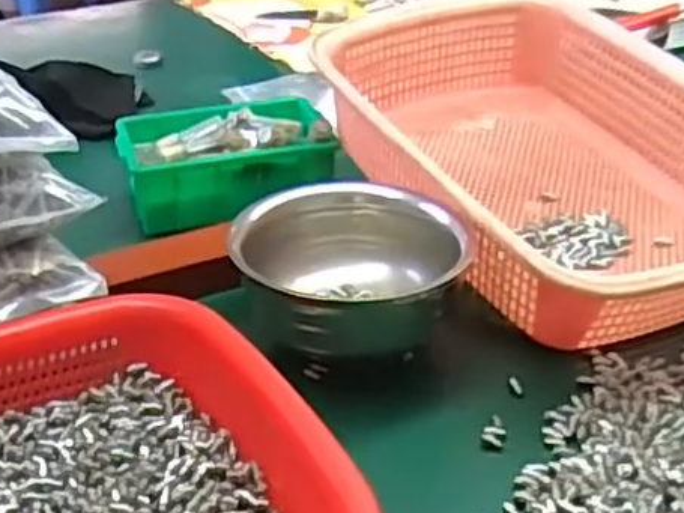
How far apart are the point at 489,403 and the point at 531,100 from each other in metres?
0.300

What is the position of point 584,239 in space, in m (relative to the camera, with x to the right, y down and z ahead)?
(0.147, -0.010, 0.577)

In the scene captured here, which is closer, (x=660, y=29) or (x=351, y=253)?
(x=351, y=253)

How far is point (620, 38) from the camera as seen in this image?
0.644m

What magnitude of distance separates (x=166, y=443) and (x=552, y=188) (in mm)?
354

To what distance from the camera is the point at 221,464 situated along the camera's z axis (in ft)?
1.187

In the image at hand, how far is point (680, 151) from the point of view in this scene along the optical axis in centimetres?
62.0

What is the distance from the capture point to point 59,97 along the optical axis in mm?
774

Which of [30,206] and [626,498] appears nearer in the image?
[626,498]

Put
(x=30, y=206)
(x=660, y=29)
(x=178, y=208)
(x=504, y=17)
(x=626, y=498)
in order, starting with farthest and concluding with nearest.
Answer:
1. (x=660, y=29)
2. (x=504, y=17)
3. (x=178, y=208)
4. (x=30, y=206)
5. (x=626, y=498)

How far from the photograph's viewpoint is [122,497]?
34.5cm

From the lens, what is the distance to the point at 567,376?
48.1 cm

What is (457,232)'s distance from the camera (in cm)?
49.0

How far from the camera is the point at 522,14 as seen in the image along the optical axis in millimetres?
680

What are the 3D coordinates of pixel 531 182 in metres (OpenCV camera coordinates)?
(0.127, -0.050, 0.631)

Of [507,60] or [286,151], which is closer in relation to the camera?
[286,151]

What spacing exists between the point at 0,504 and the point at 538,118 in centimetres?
47.5

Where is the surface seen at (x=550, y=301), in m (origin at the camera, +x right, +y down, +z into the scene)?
(0.105, 0.023, 0.476)

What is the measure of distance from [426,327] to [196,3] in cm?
75.4

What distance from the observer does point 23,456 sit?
0.375 metres

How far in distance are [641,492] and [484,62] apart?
1.264 feet

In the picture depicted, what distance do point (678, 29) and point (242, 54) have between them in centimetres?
44.6

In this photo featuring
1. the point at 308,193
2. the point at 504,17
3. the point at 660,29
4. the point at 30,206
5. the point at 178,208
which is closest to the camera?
the point at 30,206
